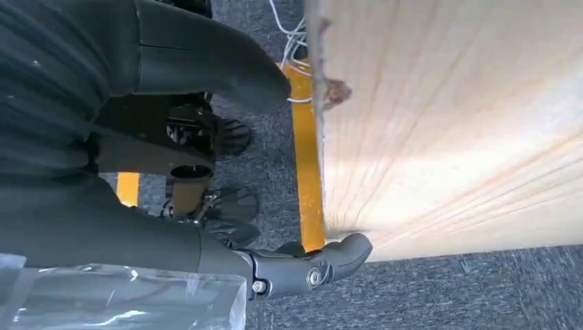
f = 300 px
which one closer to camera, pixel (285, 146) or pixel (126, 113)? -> Pixel (126, 113) is in front.
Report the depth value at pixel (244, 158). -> Roughly 72.8 cm from the viewpoint.
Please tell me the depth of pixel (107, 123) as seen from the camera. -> Roughly 24.8 cm from the viewpoint.
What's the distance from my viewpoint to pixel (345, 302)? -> I'd say 62.3 cm.
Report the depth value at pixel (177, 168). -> Depth: 36.7 cm.
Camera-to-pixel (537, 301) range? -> 59.2 cm or so.
